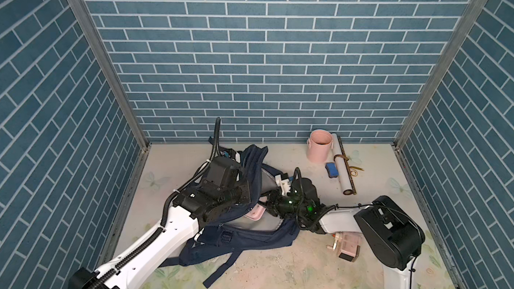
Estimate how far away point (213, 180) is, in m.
0.588
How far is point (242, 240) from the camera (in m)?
0.886
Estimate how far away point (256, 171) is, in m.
0.799
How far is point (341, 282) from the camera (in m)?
0.851
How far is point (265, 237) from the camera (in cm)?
88.3
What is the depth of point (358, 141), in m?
1.290
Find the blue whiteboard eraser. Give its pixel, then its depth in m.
(333, 171), 1.122 m
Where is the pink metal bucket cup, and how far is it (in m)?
(320, 144), 1.084 m
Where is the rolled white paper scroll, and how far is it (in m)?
(346, 178), 1.078 m
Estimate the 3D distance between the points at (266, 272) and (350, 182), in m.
0.484
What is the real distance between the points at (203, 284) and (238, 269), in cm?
11.8
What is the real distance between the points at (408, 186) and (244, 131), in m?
0.734
